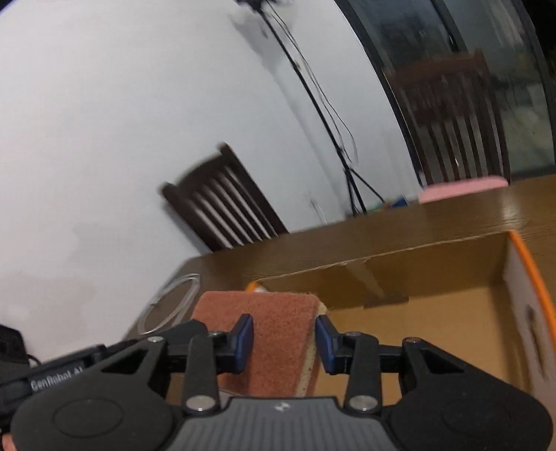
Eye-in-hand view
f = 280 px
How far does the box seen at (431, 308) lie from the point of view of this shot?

about 26.4 cm

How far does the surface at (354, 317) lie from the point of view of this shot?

about 31.6 cm

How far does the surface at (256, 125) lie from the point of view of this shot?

about 136.3 cm

